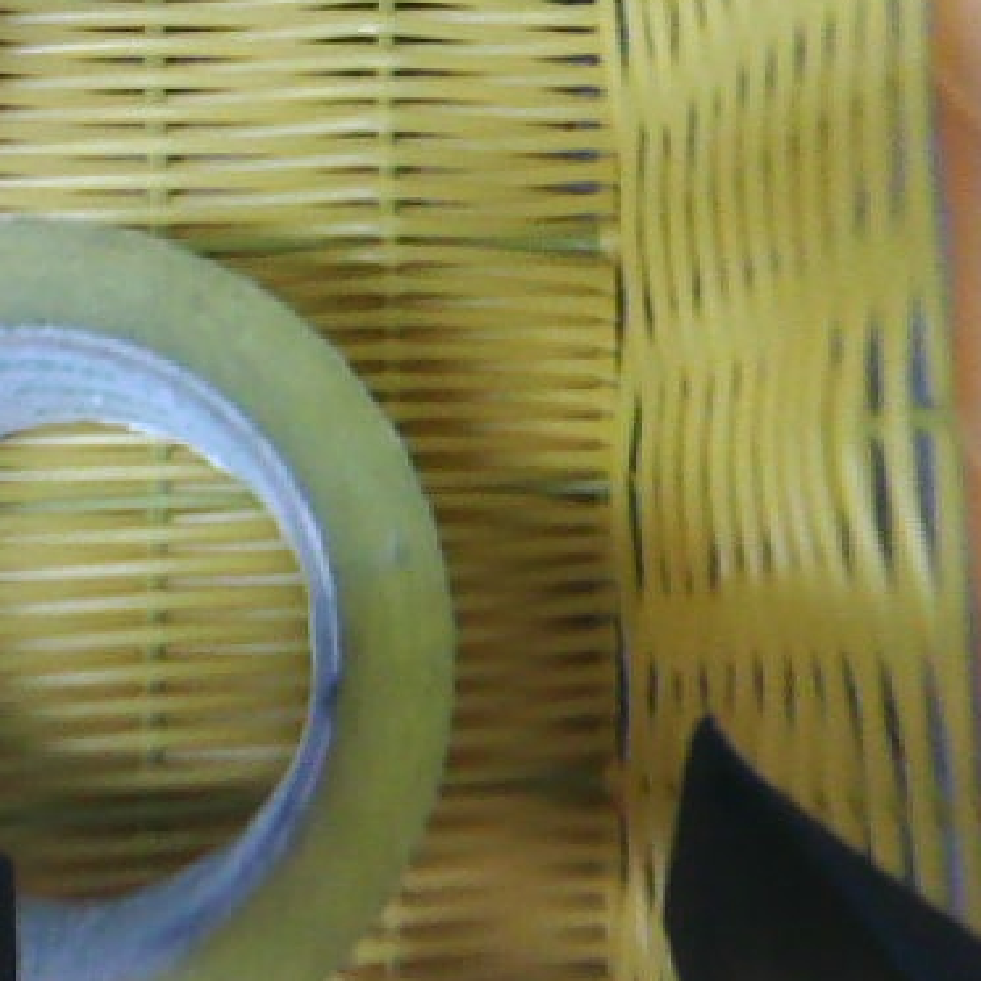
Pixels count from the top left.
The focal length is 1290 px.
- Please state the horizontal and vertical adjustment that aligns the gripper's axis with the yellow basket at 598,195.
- right by 1.8 in / up by 1.8 in
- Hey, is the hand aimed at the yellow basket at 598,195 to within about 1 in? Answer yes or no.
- no
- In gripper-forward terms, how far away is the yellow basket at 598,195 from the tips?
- 5.1 in
